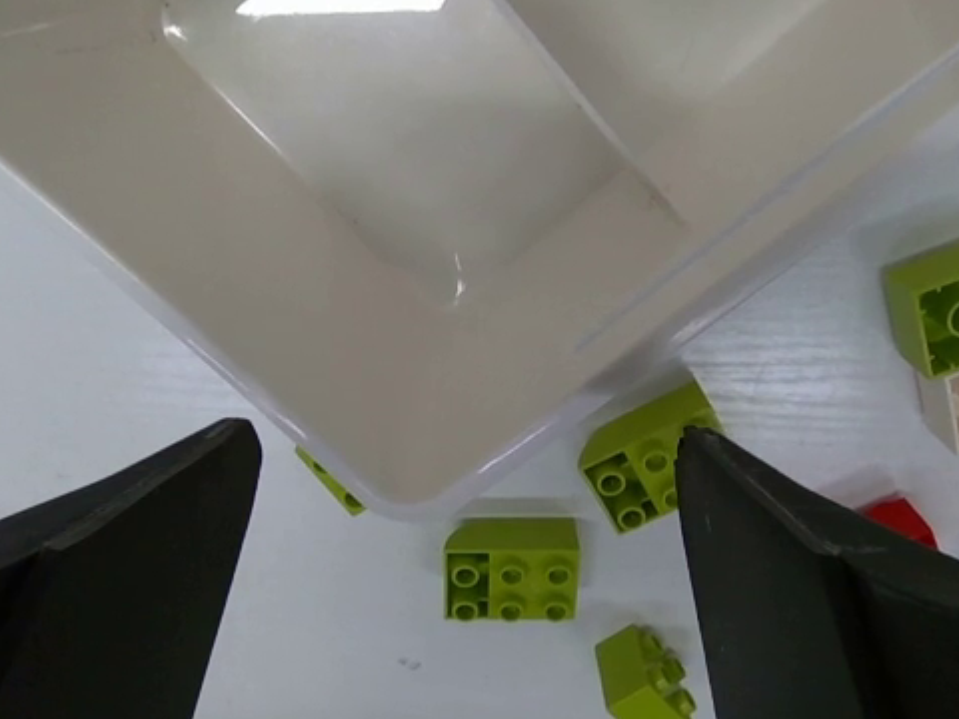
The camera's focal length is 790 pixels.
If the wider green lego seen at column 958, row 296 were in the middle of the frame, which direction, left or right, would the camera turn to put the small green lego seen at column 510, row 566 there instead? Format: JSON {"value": "left"}
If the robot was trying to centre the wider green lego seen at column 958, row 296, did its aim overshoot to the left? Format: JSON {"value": "yes"}
